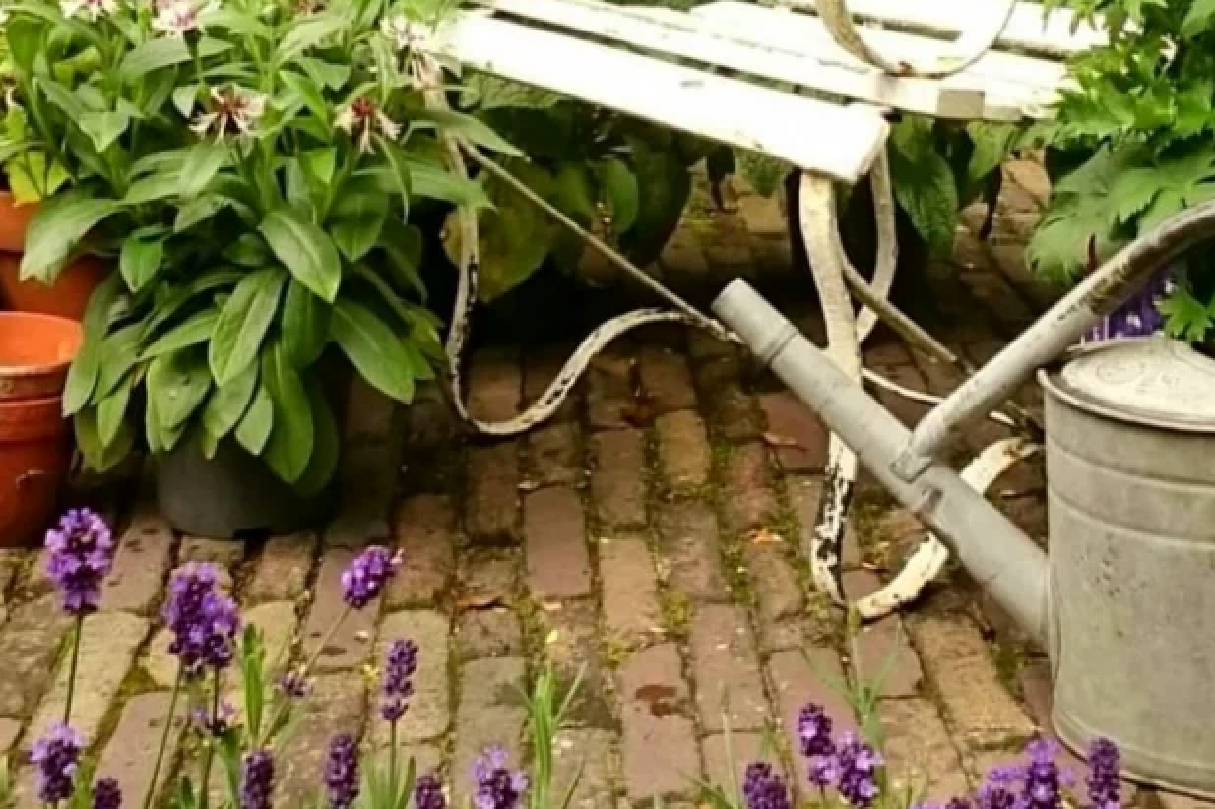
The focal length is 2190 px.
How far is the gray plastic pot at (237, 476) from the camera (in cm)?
303.3
